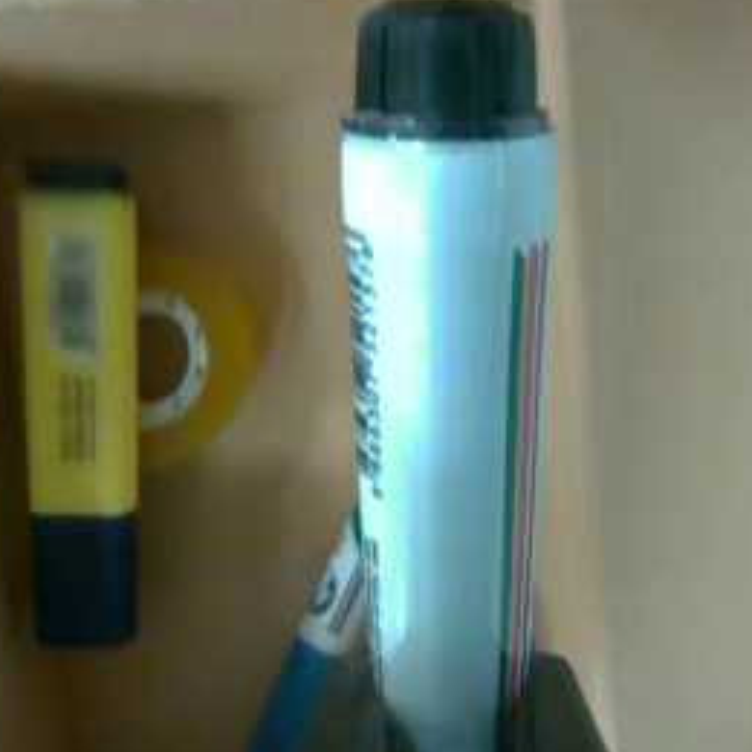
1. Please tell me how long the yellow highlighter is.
0.115 m.
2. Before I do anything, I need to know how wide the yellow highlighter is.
0.024 m.
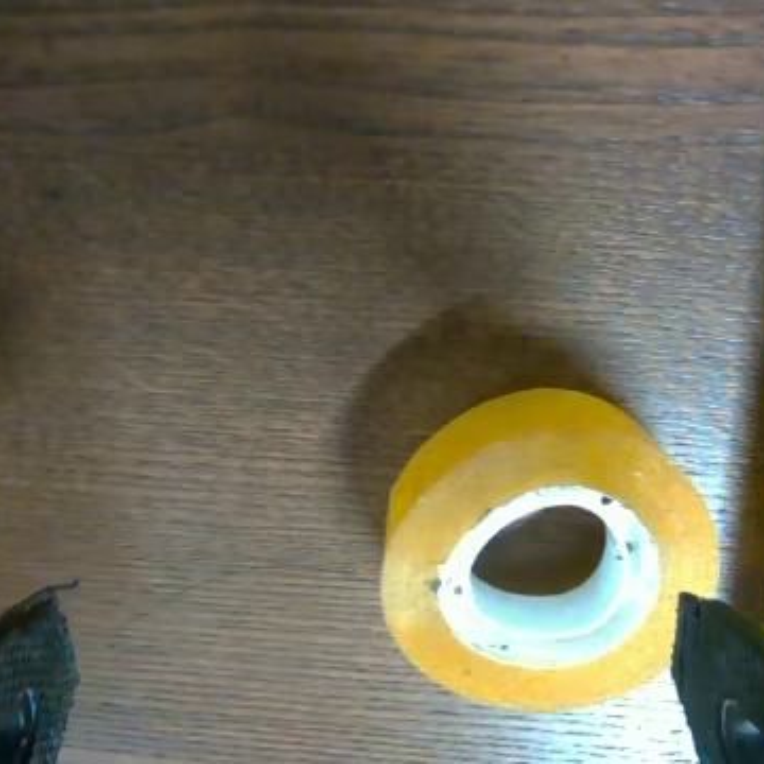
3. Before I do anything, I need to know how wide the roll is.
0.055 m.
